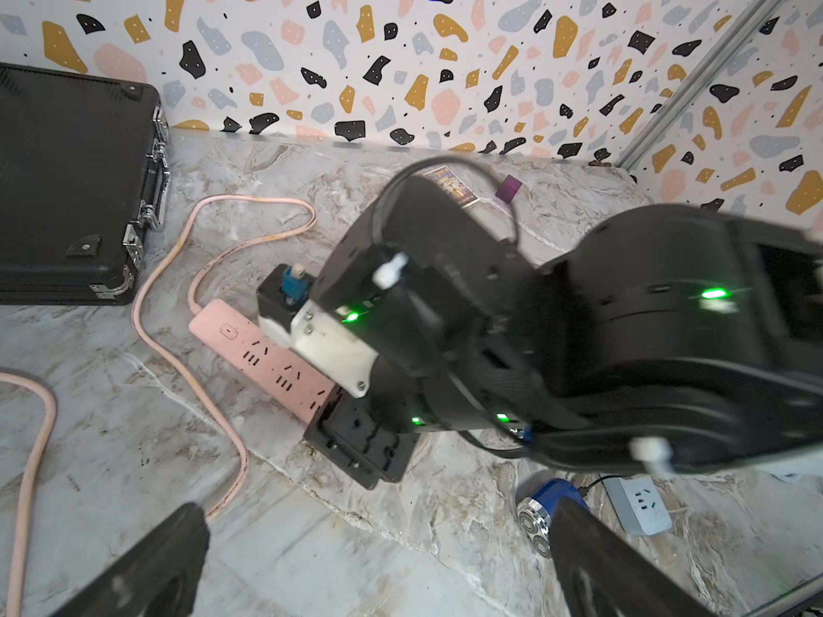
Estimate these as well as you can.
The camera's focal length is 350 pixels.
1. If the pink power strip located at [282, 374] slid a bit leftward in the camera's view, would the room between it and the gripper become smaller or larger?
larger
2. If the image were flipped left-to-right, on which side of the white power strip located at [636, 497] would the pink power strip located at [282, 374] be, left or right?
right
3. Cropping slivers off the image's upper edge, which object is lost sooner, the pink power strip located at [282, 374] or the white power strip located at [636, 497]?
the pink power strip
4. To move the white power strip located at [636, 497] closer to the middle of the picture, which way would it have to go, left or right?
left
